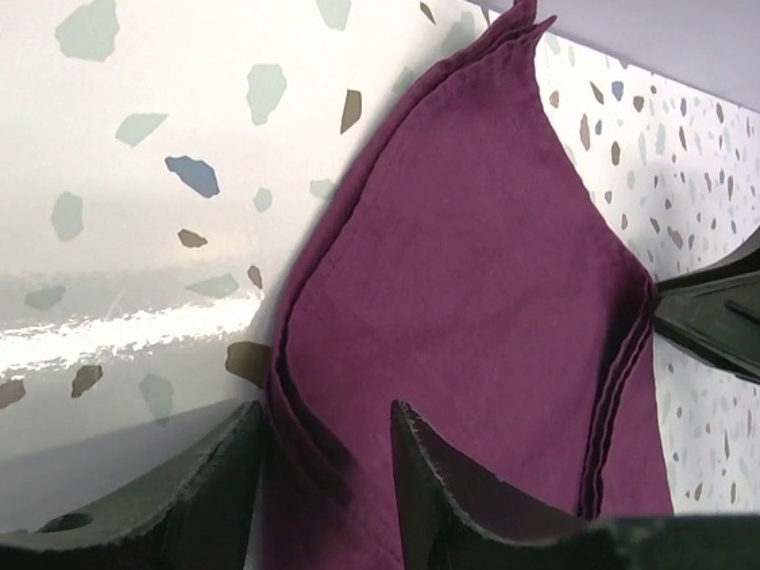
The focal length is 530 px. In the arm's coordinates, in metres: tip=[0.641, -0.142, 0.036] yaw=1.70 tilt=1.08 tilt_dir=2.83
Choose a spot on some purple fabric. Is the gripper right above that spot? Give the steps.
Purple fabric: at (462, 284)
Where the gripper would land: (304, 406)
Error right in the picture ≈ 0.075 m
Error up in the picture ≈ 0.044 m
Picture right, in the arm's axes = (cos(yaw), sin(yaw)) = (cos(1.70), sin(1.70)) = (-0.129, 0.992)
Picture up, in the arm's axes = (-sin(yaw), cos(yaw)) = (-0.992, -0.129)
Move = error right × picture right + error up × picture up = 0.075 × (-0.129, 0.992) + 0.044 × (-0.992, -0.129) = (-0.053, 0.069) m
New position = tip + move = (0.641, -0.142) + (-0.053, 0.069) = (0.588, -0.073) m
Distance to move = √((-0.053)² + 0.069²) = 0.087 m
Lined up (within 0.02 m)? 0.087 ≥ 0.02, so no
